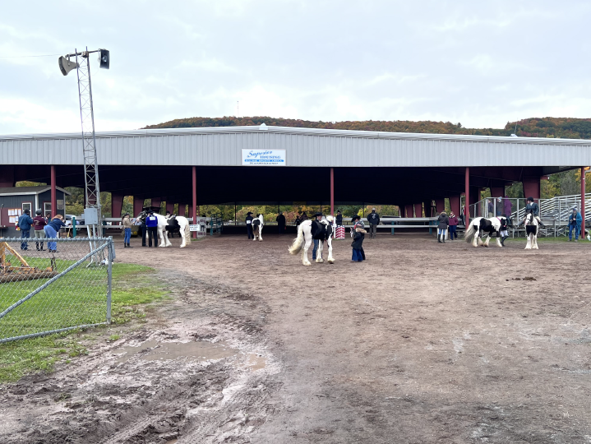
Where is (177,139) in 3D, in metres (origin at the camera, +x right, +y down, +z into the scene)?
(-6.61, -4.63, 28.92)

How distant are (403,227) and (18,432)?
29492mm

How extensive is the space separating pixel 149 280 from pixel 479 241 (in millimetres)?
17881

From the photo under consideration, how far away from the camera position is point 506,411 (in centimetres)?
457

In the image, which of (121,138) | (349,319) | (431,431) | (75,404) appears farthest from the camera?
(121,138)

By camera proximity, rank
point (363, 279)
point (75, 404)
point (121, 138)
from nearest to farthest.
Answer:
point (75, 404)
point (363, 279)
point (121, 138)

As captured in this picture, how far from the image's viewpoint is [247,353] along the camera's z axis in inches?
266

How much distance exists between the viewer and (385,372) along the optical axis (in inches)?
228

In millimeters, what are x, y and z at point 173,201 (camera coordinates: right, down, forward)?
(-13028, -2151, 55400)

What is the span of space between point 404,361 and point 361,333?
142cm

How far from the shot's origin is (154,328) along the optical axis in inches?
314

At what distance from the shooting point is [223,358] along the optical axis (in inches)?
260

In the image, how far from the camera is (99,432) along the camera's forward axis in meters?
4.44

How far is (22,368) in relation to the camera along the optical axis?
5.95 m

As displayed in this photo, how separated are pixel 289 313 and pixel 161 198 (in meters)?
45.2

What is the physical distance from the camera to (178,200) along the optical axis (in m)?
54.9

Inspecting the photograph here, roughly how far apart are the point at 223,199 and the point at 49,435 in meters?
46.5

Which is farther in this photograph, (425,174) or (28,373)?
(425,174)

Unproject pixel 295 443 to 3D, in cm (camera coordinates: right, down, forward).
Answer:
(0, 180, 410)

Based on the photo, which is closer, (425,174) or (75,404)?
(75,404)

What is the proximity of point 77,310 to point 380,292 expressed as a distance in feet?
19.4

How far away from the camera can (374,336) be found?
735cm

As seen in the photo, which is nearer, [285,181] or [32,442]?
[32,442]
